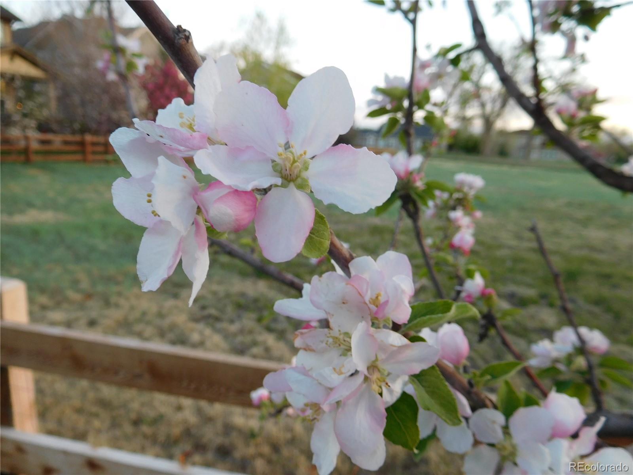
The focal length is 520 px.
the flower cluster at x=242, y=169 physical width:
6 cm
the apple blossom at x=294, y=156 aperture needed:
4 cm
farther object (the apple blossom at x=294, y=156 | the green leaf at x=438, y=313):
the green leaf
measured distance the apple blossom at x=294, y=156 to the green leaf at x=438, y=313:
6 cm
